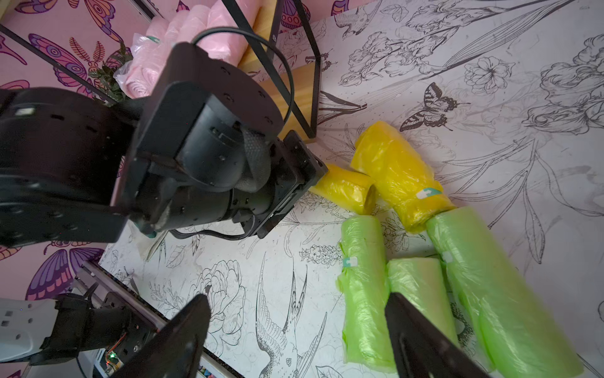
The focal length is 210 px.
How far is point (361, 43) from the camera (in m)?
0.444
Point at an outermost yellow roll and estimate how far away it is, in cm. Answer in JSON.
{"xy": [384, 158], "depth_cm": 26.9}
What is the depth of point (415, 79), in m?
0.355
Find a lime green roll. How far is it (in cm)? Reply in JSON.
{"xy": [523, 340], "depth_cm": 17.0}
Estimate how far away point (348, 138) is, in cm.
37.0
